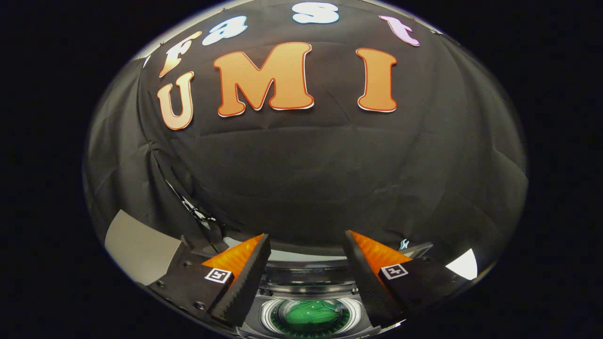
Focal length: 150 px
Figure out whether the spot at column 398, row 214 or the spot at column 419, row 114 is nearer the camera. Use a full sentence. Of the spot at column 419, row 114 and the spot at column 398, row 214, the one in front from the camera's view is the spot at column 419, row 114.
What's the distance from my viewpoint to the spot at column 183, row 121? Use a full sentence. The spot at column 183, row 121 has a depth from the camera of 506 mm.
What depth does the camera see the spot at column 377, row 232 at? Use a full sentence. Looking through the camera, the spot at column 377, row 232 is about 868 mm away.
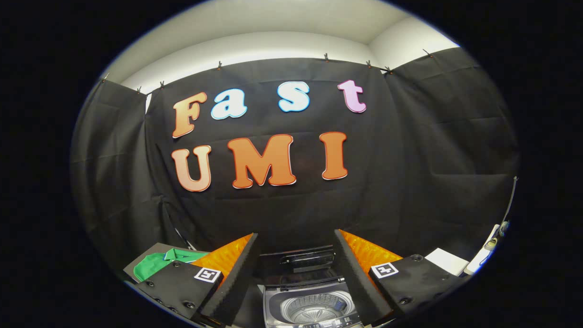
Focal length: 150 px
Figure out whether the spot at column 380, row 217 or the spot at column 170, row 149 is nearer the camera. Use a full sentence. Of the spot at column 170, row 149 and the spot at column 380, row 217, the one in front from the camera's view is the spot at column 170, row 149.
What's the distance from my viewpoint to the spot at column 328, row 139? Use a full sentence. The spot at column 328, row 139 has a depth from the camera of 887 mm.
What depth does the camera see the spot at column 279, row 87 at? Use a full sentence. Looking through the camera, the spot at column 279, row 87 is about 846 mm away.
